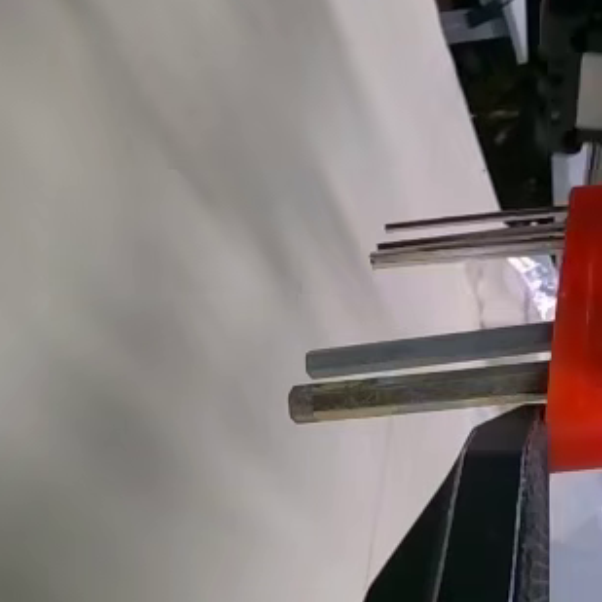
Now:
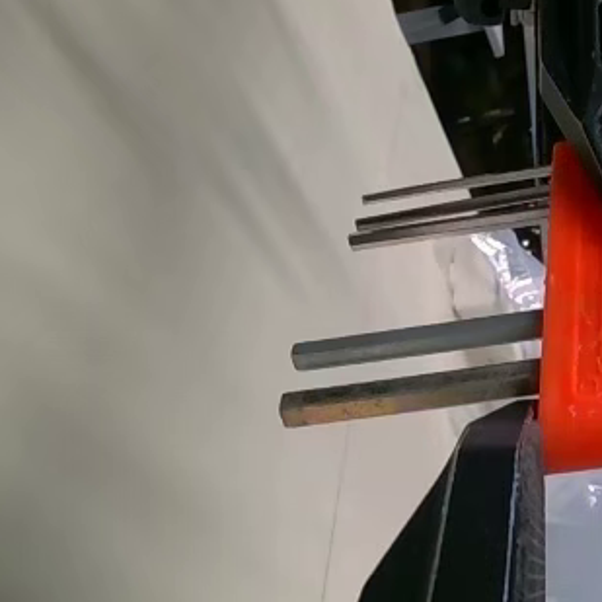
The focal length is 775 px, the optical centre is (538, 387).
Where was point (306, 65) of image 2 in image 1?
[365, 82]
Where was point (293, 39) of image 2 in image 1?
[354, 56]
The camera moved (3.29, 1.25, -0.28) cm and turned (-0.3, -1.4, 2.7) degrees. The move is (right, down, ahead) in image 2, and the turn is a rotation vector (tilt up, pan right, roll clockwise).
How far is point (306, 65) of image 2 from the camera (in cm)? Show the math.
In image 1: (365, 82)
Lens distortion: small
Without the rotation = (365, 82) rotated by (0.3, 1.4, -2.7) degrees = (370, 87)
Shift in x = 370 - 306 = 64 px
Pixels from centre = 370 - 538 = -168 px
Depth = (focal length · move right - pixels from centre · move ahead) / shift = (775 · 3.29 - (-168) · (-0.28)) / 64 = (2549.75 - 47.04) / 64 = 2502.71 / 64 = 39.1 cm
